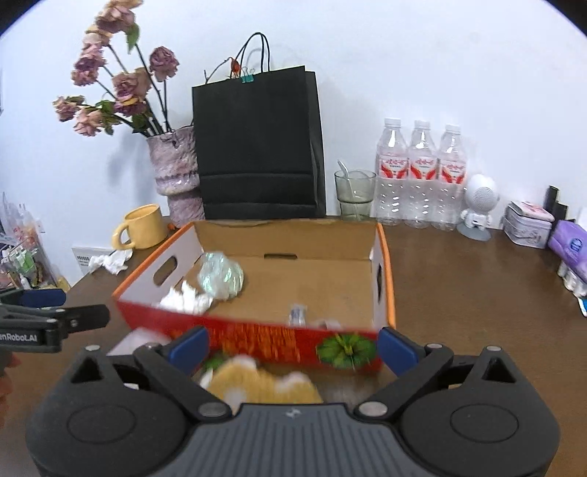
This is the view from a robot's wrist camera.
depth from camera for the counter at 477,294
[A] 0.348 m
[B] 0.567 m
A

From the viewpoint of this shot, is the cardboard box at 385,279 under 0.4 m away?
[A] Yes
[B] No
A

What's the range from the camera to the spot at 254,149?
[A] 0.485 m
[B] 1.066 m
[C] 0.221 m
A

How far back from the lens is the spot at 117,161?
[A] 0.482 m
[B] 0.328 m
[C] 0.710 m
C

Which has more distance from the camera: the spot at 410,403 or the spot at 232,52?
[A] the spot at 232,52
[B] the spot at 410,403
A

